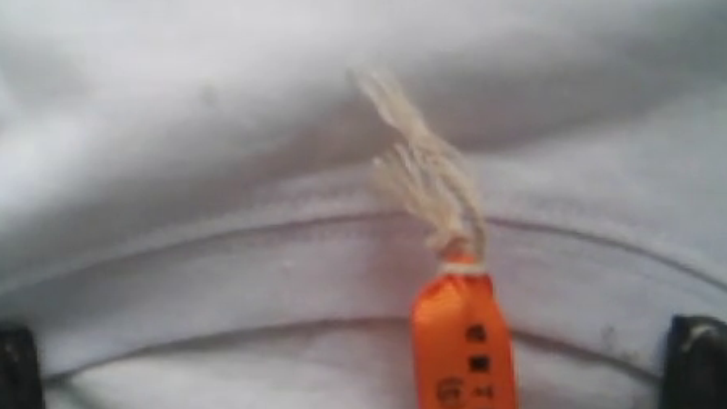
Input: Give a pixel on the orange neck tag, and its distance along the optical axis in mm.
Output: (469,404), 113 mm
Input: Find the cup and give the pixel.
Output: This photo doesn't show any cup.
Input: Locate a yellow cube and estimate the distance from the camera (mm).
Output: I don't see the yellow cube anywhere in the frame.
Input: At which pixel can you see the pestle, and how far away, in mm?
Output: I can't tell, because I don't see any pestle.
